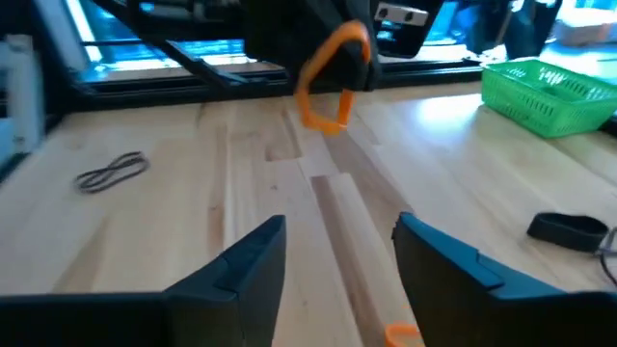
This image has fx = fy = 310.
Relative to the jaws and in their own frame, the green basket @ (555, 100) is 27.7 cm to the right, 0.7 cm up and 28.3 cm forward.
